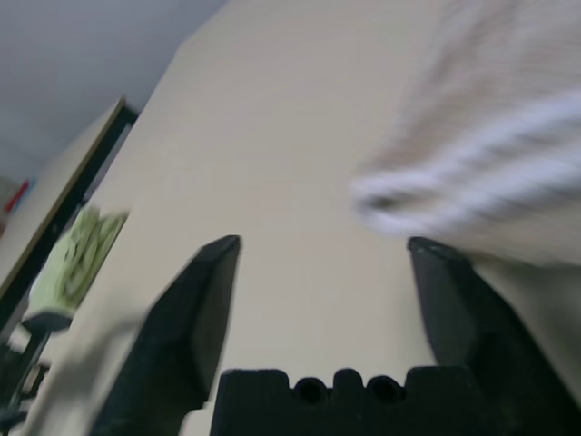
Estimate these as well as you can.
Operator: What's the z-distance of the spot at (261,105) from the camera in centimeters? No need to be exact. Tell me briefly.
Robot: 49cm or so.
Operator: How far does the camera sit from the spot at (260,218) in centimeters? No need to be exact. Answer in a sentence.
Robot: The spot at (260,218) sits about 34cm away.
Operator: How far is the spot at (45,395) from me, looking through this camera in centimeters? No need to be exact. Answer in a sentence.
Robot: It's about 45cm away.
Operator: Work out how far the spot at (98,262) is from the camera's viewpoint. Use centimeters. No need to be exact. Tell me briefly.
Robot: Estimated at 55cm.
